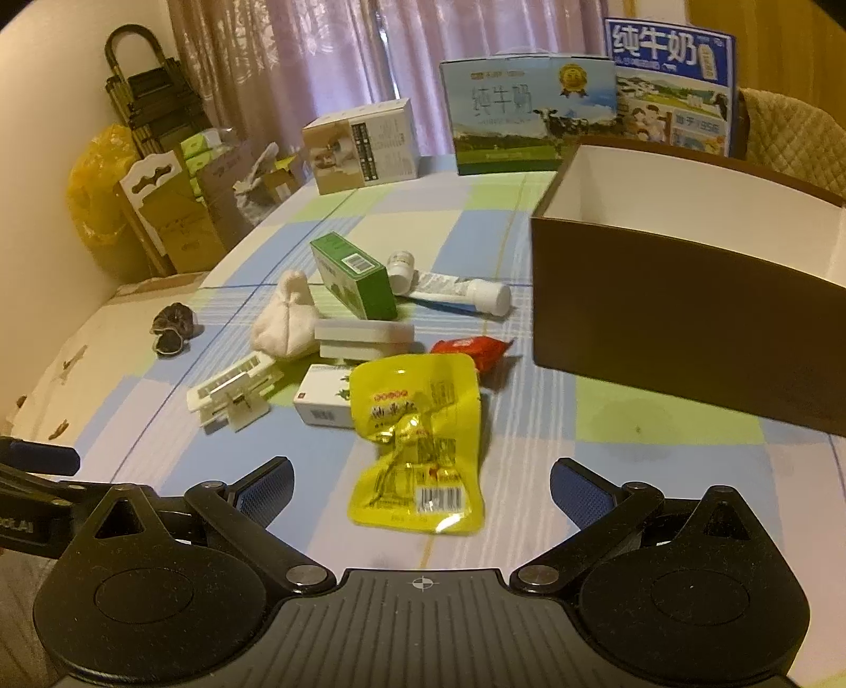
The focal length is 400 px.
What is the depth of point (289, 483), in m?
0.118
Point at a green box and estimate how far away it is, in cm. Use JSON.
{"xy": [357, 278], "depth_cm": 32.4}
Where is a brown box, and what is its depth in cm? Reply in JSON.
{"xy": [688, 273], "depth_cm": 18.1}
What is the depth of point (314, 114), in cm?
144.2
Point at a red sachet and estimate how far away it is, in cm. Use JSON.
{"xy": [486, 350], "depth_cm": 27.7}
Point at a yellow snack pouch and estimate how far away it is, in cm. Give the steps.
Pixel: (415, 405)
Opposite edges: (416, 354), (416, 531)
Size in the image = 531 - 354 = 177 px
Real size ≈ 10.7 cm
Distance = focal length * real size / size in the image = 400 * 10.7 / 177 = 24.2 cm
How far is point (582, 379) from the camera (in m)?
0.274
